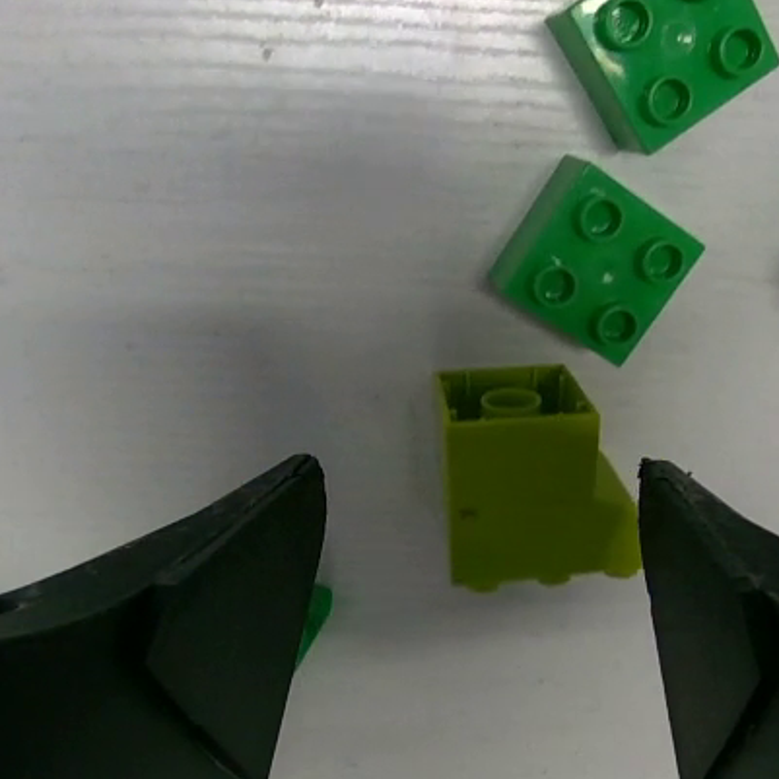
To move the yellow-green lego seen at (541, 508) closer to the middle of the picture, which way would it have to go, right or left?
Left
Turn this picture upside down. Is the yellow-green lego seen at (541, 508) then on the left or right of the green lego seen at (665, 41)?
Right
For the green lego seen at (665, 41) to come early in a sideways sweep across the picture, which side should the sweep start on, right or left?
Right
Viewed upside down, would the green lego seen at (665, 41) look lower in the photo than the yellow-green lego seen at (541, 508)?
Yes
